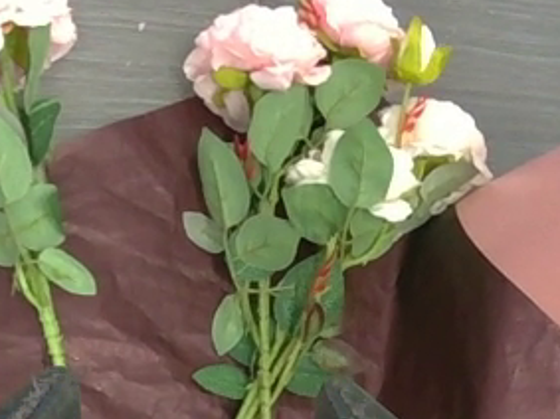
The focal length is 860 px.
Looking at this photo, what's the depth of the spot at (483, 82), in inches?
23.9 inches
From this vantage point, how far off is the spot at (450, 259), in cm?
47.9 centimeters
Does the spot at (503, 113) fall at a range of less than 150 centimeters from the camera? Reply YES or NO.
YES
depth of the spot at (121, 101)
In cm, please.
49.3 centimeters
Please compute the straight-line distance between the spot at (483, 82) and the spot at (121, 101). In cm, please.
25.6 centimeters
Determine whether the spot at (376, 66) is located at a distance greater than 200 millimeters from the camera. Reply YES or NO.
YES
